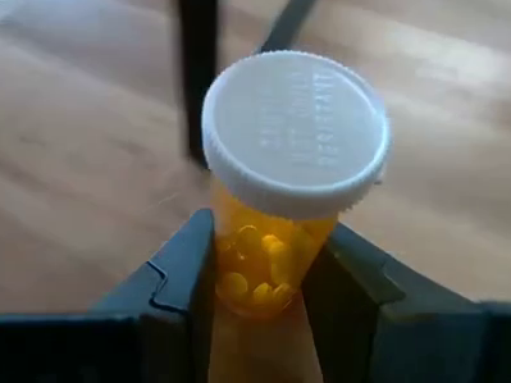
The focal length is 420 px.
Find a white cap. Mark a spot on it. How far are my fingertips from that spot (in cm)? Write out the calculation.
Where the fingertips would meet: at (258, 224), depth ≈ 10.9 cm
White cap: at (293, 114), depth ≈ 5.9 cm
Ahead = object depth - fingertip depth = 5.9 - 10.9 = -5.0 cm
Right of the fingertips ≈ 0.0 cm
Down from the fingertips ≈ -2.4 cm
Total distance = √(ahead² + right² + down²) = √((-5.0)² + 0.0² + (-2.4)²) = 5.5 cm
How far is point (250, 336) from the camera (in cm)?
9.3
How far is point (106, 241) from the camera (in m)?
0.104
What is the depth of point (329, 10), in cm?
16.3
